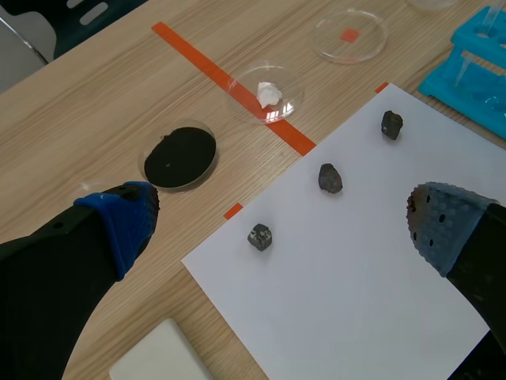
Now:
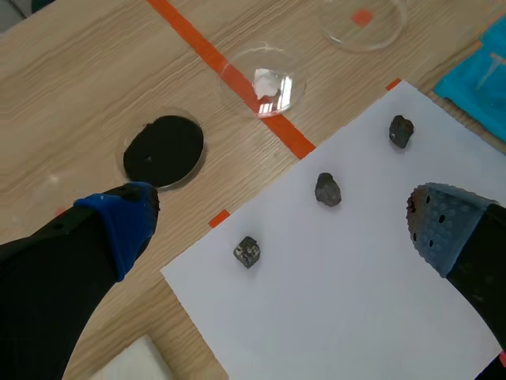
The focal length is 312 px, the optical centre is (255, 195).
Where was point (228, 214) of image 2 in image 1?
[241, 206]
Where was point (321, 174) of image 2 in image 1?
[323, 165]
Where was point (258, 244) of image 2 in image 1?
[270, 229]
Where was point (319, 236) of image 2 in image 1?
[324, 220]
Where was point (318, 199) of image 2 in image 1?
[321, 188]
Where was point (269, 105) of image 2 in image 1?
[274, 113]
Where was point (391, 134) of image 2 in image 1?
[383, 128]
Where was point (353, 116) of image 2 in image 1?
[347, 117]
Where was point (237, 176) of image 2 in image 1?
[247, 174]
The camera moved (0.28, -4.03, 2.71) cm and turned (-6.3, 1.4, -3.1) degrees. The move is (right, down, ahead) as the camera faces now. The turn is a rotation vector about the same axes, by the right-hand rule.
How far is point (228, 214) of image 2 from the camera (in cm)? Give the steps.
In image 1: (241, 206)
Lens distortion: small
With the camera's turn undone = (241, 206) rotated by (6.3, -1.4, 3.1) degrees = (234, 171)
Parallax in y = 171 - 214 = -43 px
Pixels from centre = 171 - 195 = -24 px
Depth = (focal length · move down - pixels from centre · move ahead) / parallax = (312 · (-4.03) - (-24) · 2.71) / (-43) = (-1257.36 - (-65.04)) / (-43) = -1192.32 / (-43) = 27.7 cm
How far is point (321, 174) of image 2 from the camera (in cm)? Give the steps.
In image 1: (323, 165)
Lens distortion: small
With the camera's turn undone = (323, 165) rotated by (6.3, -1.4, 3.1) degrees = (319, 134)
Parallax in y = 134 - 174 = -40 px
Pixels from centre = 134 - 195 = -61 px
Depth = (focal length · move down - pixels from centre · move ahead) / parallax = (312 · (-4.03) - (-61) · 2.71) / (-40) = (-1257.36 - (-165.31)) / (-40) = -1092.05 / (-40) = 27.3 cm
